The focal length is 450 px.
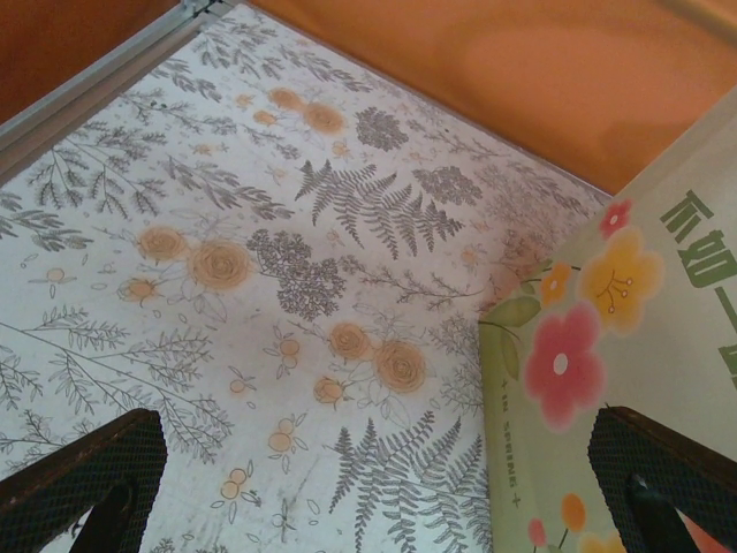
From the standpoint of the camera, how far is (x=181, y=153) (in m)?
0.35

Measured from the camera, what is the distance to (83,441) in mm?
75

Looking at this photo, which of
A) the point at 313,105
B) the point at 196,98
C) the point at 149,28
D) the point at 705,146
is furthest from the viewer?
the point at 149,28

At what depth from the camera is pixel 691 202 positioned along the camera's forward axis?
0.666 ft

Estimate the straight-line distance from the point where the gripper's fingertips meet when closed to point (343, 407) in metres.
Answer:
0.20

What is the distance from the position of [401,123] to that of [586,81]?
21.1cm

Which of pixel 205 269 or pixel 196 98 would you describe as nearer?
pixel 205 269

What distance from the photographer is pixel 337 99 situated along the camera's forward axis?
45.7 centimetres

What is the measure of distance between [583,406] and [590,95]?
39.8 centimetres

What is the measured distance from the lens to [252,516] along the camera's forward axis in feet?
0.80

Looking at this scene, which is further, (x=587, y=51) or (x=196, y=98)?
(x=587, y=51)

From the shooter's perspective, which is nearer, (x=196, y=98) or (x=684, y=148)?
(x=684, y=148)

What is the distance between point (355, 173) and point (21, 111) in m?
0.29

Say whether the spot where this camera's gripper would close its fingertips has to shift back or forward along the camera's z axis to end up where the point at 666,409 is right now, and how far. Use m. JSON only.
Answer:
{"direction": "forward", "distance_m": 0.094}

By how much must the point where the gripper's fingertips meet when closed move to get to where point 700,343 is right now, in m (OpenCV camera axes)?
(0.134, -0.005, 0.087)

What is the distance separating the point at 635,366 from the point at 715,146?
0.10 m

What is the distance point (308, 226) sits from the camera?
0.36 metres

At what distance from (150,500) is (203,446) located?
0.585 ft

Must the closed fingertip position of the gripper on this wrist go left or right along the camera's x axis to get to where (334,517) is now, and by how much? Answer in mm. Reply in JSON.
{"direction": "left", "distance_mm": 22}

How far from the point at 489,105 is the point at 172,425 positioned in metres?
0.48

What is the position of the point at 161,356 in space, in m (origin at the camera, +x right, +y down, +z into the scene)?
(-0.126, 0.049, 0.271)

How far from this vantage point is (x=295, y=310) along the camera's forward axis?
31.8 centimetres

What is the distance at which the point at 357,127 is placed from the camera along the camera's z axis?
44.4 centimetres

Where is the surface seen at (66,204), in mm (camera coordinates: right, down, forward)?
(-205, -48, 301)

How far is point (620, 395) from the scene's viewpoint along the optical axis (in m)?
0.21

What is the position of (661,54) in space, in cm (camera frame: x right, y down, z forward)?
(29.4, -22.2, 44.7)

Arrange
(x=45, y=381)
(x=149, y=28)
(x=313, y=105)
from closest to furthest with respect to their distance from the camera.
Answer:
1. (x=45, y=381)
2. (x=313, y=105)
3. (x=149, y=28)
